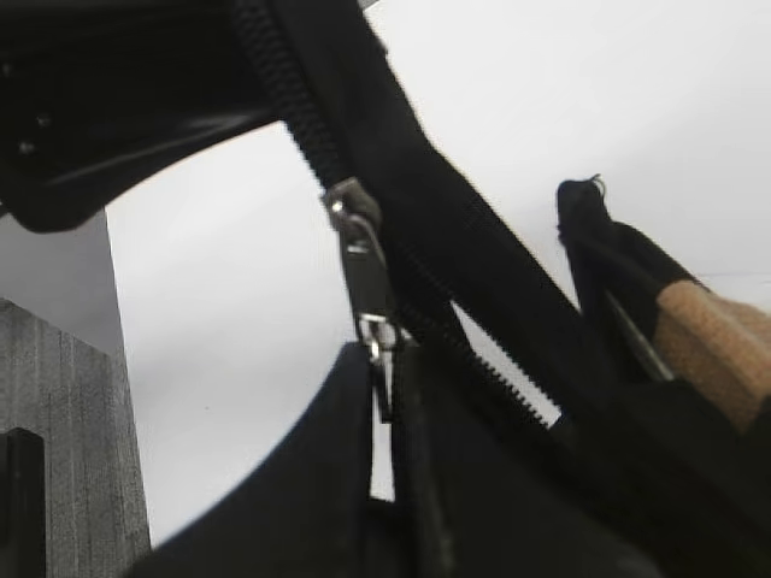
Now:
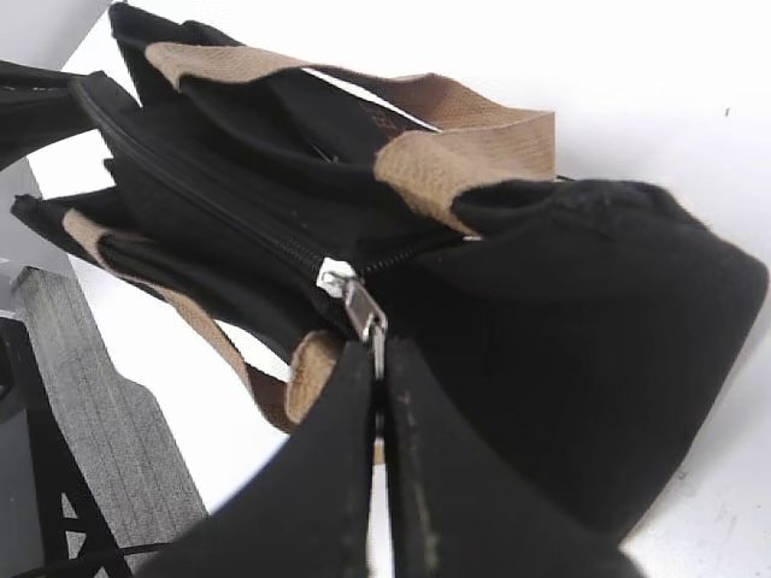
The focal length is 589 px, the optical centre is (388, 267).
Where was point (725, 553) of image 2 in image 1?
out of view
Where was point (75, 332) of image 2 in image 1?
[54, 370]
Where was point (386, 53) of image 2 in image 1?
[680, 247]
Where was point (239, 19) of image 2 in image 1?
[446, 137]
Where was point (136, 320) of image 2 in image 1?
[212, 487]
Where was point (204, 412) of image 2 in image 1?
out of view
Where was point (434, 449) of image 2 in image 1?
on the gripper
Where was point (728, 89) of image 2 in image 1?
out of view
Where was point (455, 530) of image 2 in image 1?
on the gripper
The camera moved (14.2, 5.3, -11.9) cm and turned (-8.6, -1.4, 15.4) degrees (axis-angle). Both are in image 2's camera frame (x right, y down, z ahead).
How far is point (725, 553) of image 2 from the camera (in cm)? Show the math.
In image 1: out of view, so can't triangulate
Depth by eye ≈ 24.6 cm
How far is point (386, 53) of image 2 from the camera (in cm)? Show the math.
In image 1: (680, 247)
Lens distortion: small
Without the rotation = (680, 247) rotated by (8.6, 1.4, -15.4) degrees = (678, 75)
Disparity in x = 678 − 386 = 292 px
Pixels from centre = 678 − 388 = 290 px
Depth = (focal length × move right − pixels from centre × move ahead) / disparity = (589 × 14.2 − 290 × (-11.9)) / 292 = (8363.8 − (-3451)) / 292 = 11814.8 / 292 = 40.5 cm
